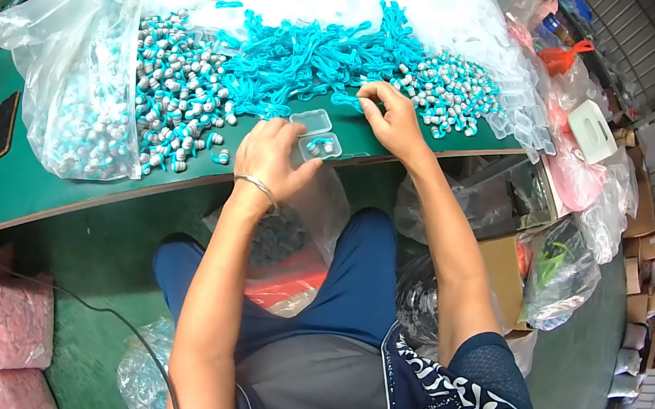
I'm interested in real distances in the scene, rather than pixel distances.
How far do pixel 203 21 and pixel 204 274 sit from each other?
403mm

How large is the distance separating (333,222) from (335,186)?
0.08m

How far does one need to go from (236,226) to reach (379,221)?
1.263 ft

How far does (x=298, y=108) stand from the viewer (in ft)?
1.26

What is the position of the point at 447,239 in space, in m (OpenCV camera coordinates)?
(0.162, 0.045, 0.347)

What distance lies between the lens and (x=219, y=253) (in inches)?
11.24

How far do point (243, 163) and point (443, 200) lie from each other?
0.26 meters

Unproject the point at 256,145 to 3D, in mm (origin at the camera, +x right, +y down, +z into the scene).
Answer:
(-83, -70, 316)

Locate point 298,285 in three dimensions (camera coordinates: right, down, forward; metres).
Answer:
(-0.059, 0.170, 0.564)

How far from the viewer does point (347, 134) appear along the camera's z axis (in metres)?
0.40

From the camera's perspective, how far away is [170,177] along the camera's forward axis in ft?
1.05

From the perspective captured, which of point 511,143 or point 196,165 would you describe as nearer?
point 196,165

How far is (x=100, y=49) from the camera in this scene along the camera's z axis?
22.5cm

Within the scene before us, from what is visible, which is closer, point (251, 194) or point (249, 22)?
point (251, 194)

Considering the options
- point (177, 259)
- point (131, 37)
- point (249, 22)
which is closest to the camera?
point (131, 37)

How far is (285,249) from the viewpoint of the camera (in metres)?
0.94

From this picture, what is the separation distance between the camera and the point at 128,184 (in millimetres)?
299

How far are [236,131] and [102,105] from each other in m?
0.19

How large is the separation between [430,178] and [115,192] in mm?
425

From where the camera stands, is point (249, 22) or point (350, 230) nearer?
point (249, 22)

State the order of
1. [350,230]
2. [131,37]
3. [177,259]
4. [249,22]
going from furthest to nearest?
[350,230] > [177,259] > [249,22] > [131,37]

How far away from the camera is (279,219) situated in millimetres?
975

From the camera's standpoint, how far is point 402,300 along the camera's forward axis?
97.1 centimetres
